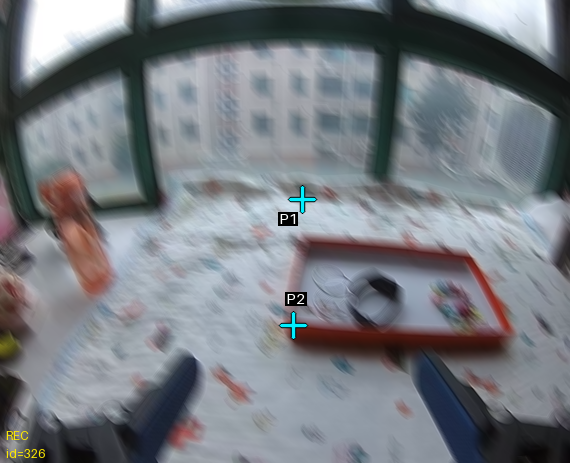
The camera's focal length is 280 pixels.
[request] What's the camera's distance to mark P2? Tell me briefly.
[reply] 0.298 m.
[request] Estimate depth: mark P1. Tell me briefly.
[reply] Roughly 0.646 m.
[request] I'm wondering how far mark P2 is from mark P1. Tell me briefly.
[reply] About 0.394 m, straight-line.
